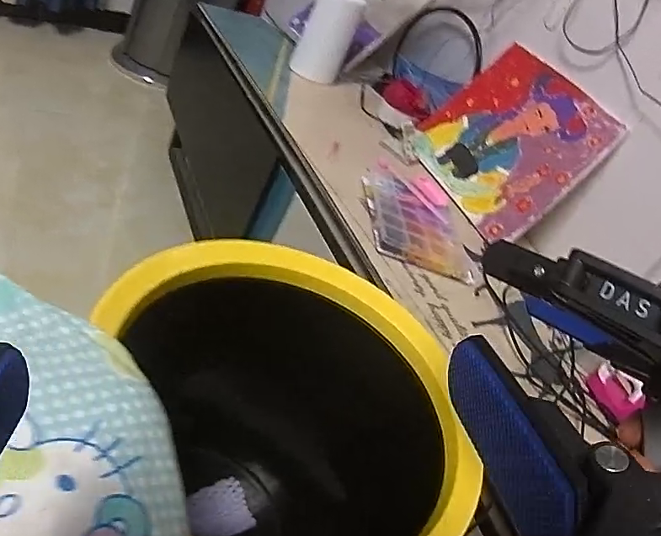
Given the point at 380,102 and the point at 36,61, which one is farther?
the point at 36,61

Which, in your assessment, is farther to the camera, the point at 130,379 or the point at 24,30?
the point at 24,30

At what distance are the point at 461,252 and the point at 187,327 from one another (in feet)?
1.40

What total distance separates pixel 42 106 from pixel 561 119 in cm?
135.3

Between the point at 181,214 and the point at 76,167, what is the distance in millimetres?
302

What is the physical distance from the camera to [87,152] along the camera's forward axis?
1.24 metres

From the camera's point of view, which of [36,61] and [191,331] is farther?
[36,61]

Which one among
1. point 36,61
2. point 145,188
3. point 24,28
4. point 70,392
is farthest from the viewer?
point 24,28

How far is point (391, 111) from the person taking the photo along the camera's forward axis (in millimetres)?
992

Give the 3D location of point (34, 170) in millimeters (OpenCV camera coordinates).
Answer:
(-713, -229, 1097)

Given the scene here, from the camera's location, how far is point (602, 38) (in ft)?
2.42

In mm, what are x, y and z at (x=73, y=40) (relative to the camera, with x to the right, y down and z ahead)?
(-972, -875, 1683)

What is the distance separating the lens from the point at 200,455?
0.49 meters

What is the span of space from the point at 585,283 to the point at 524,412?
0.392 ft

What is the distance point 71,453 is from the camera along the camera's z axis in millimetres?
166

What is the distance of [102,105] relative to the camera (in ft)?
4.72

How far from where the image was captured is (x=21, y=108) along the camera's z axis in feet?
4.08

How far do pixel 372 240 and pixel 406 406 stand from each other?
0.931 feet

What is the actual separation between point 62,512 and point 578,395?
61.2 centimetres

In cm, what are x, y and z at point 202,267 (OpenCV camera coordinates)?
(-9.1, 0.0, 36.4)

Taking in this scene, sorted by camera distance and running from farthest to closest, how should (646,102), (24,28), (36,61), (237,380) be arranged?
(24,28) → (36,61) → (646,102) → (237,380)

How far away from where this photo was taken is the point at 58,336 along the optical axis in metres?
0.20

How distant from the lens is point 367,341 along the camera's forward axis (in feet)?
1.39
